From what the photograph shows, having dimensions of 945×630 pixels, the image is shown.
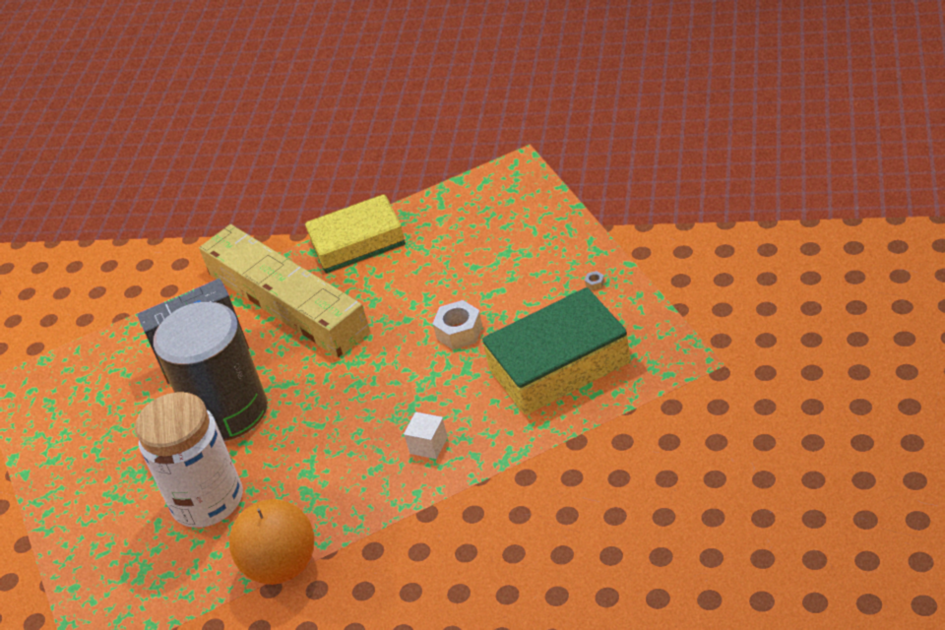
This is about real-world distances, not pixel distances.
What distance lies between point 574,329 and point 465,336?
11.2 cm

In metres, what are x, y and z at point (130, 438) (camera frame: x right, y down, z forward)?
(-0.310, 0.112, 1.376)

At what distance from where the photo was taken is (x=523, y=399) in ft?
4.263

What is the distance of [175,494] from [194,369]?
0.353 feet

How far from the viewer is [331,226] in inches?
59.03

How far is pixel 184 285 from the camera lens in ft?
4.973

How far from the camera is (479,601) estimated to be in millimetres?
1184

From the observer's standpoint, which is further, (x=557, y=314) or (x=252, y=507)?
(x=557, y=314)

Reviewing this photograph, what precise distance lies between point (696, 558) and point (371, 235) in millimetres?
487

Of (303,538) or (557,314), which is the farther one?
(557,314)

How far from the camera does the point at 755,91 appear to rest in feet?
9.318

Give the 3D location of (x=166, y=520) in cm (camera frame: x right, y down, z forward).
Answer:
(-26.2, 17.6, 129.8)

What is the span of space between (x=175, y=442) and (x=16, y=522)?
0.214m

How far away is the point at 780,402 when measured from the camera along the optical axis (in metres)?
1.278

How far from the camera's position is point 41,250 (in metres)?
1.596

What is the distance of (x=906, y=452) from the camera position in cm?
121.8
